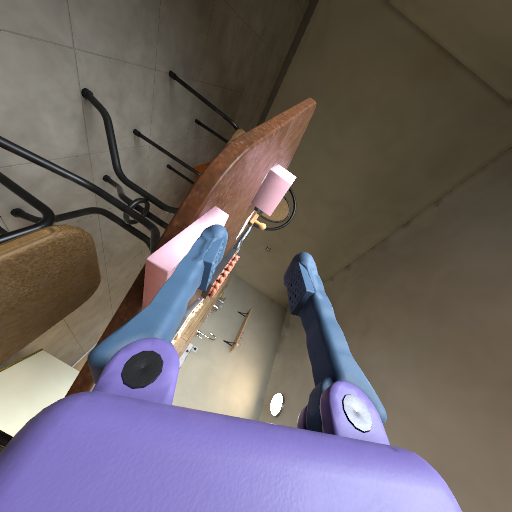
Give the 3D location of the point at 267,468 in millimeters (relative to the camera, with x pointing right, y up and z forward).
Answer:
(2, -37, 32)

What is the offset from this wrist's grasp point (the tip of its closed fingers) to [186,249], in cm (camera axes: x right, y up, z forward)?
(-6.3, 0.6, 2.6)

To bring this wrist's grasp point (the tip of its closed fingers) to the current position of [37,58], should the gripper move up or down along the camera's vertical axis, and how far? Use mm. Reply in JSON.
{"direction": "up", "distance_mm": 594}

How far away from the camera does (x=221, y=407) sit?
9.052ft

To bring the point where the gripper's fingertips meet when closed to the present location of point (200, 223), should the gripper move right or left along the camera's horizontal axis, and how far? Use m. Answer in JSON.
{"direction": "left", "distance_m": 0.058}

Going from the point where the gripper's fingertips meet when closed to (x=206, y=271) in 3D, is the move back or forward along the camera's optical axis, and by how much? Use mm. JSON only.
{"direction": "back", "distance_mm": 37}

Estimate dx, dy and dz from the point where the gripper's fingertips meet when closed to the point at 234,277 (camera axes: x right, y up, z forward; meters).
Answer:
(-0.515, -0.513, 4.244)

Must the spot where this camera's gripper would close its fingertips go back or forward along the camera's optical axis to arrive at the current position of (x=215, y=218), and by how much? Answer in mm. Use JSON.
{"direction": "forward", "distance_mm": 69}

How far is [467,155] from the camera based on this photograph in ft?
6.645

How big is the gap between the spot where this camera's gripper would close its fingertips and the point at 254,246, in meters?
3.630

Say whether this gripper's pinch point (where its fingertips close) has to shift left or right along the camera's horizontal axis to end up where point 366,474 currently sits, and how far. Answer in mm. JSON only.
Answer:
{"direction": "right", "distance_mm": 21}

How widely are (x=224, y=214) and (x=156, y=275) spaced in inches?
4.04

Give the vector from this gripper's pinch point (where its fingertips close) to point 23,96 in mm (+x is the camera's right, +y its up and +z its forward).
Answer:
(-725, 497, 434)

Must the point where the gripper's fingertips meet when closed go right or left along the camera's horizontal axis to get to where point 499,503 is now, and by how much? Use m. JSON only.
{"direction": "right", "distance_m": 1.150}

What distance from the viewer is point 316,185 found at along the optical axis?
106.70 inches

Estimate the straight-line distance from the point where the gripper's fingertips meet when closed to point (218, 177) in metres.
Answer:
0.102

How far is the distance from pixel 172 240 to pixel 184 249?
0.013 metres

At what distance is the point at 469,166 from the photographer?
206.9 cm

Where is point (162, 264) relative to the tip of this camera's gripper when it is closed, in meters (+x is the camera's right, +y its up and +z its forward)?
(-0.074, -0.006, 0.008)
